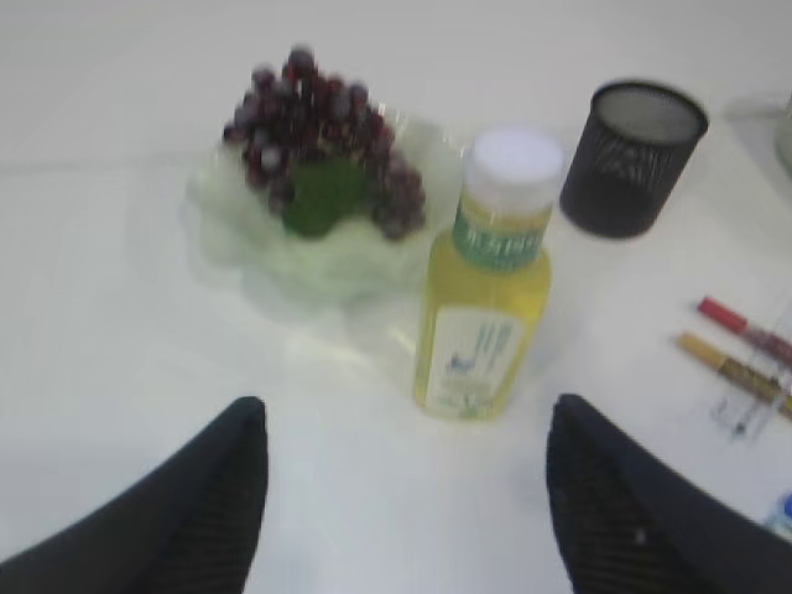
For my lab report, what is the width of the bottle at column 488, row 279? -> 5.7 cm
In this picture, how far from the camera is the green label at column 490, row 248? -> 26.4 cm
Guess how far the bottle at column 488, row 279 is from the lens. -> 27.6 cm
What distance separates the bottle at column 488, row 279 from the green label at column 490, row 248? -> 1.8 cm
